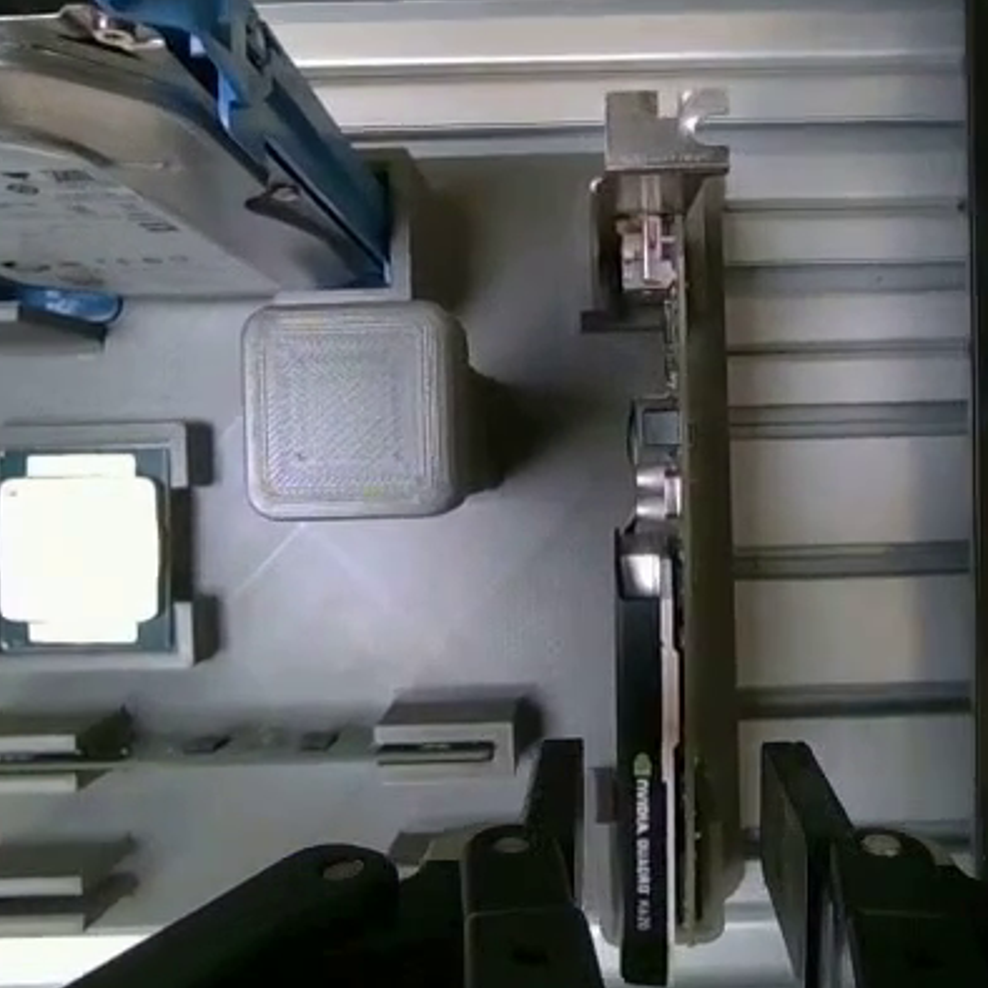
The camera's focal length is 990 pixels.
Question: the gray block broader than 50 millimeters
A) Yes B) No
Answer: B

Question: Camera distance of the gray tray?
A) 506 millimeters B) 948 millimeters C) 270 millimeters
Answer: C

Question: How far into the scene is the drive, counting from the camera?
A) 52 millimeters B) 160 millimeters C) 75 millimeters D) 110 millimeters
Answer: B

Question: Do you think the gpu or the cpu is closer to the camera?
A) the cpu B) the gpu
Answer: B

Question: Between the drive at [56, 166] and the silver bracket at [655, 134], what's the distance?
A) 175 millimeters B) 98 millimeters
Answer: B

